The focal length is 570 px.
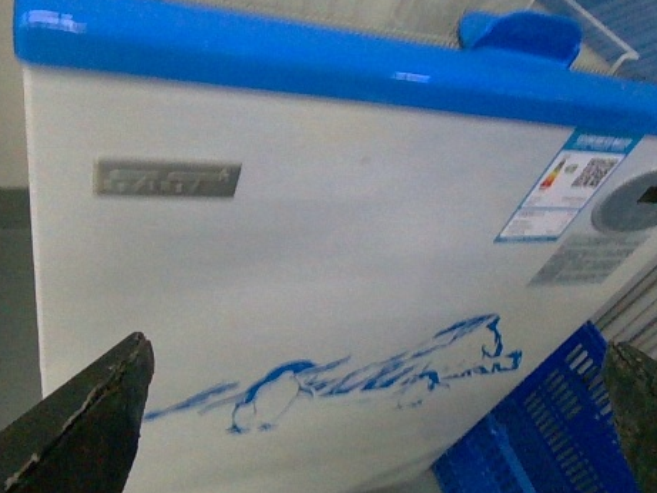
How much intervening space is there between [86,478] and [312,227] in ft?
0.84

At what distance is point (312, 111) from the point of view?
0.27 metres

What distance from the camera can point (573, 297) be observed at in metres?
0.51

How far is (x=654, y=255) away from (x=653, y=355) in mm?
670

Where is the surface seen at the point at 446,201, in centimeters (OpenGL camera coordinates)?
(7.3, 2.8, -35.0)

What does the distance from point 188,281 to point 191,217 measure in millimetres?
53

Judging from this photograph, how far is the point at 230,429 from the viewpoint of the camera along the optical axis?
0.51 meters

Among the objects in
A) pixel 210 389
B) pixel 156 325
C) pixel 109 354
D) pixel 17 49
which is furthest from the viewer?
pixel 210 389

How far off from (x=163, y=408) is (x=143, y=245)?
0.19 metres

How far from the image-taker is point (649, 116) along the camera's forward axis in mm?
349

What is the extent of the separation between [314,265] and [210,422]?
0.21m

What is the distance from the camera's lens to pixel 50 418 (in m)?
0.07

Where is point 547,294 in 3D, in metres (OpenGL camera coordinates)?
(0.189, -0.041, -0.490)

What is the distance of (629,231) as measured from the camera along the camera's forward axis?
44.9cm

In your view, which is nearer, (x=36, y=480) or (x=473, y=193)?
(x=36, y=480)

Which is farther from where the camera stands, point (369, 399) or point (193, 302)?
point (369, 399)

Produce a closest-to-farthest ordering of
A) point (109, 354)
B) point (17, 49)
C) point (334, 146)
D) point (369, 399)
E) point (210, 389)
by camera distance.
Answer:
point (109, 354)
point (17, 49)
point (334, 146)
point (210, 389)
point (369, 399)

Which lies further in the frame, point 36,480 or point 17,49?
point 17,49

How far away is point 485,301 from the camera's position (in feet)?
1.52

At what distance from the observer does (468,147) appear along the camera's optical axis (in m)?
0.32

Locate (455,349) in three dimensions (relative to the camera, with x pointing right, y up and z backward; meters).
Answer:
(0.117, -0.096, -0.528)

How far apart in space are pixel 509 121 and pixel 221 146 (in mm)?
161

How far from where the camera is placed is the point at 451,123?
11.92 inches
